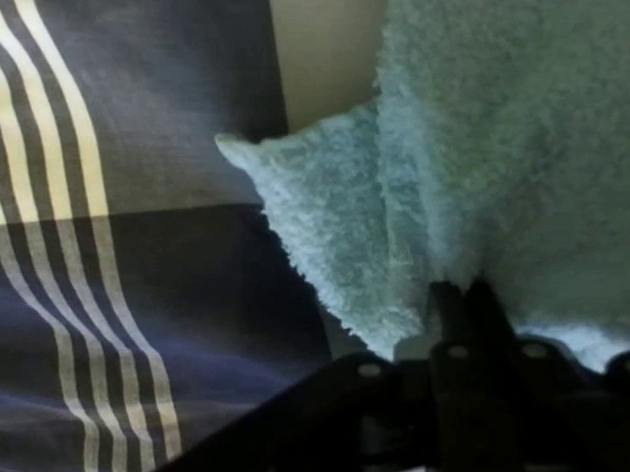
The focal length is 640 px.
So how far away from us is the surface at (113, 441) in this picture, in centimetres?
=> ~24 centimetres
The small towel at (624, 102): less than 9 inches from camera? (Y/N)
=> Y
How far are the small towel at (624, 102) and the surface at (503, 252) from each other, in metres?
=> ~0.04 metres
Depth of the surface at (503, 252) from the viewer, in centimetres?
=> ~16 centimetres
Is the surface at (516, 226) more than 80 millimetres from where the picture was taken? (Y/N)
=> Y
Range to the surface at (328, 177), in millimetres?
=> ~175 millimetres
